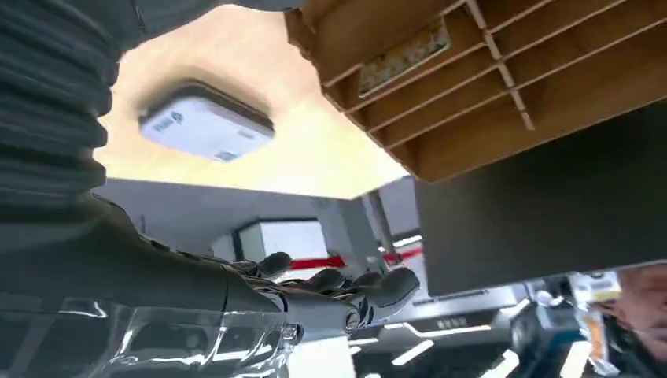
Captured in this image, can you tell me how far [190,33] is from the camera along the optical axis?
0.263 meters

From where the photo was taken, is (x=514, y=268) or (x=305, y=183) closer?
(x=514, y=268)

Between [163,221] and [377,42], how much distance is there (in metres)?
3.066

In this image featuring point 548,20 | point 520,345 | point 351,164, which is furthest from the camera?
point 520,345

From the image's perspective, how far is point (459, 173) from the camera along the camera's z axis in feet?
0.968

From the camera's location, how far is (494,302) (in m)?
5.775

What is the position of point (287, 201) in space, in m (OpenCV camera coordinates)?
(-0.437, 0.088, 3.219)

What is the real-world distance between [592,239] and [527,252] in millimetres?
47

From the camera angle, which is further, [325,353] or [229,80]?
[325,353]

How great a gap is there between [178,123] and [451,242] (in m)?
0.287

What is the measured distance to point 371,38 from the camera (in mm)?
211

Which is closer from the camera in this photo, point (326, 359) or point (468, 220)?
point (468, 220)

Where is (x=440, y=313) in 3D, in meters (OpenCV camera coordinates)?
(1.993, 2.272, 6.362)

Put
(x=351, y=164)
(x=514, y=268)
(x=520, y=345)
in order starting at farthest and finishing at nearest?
(x=520, y=345), (x=351, y=164), (x=514, y=268)

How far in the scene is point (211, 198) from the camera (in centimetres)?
267.9

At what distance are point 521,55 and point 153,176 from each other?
0.451 meters

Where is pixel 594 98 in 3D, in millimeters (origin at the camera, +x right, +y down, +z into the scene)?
(189, -68, 244)

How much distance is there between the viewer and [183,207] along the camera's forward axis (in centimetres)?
271.7

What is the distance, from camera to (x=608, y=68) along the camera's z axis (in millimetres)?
243

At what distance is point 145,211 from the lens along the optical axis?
2.591 m

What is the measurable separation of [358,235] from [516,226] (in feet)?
4.403

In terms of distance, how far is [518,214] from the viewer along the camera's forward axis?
300mm

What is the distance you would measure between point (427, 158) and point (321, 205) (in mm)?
1427
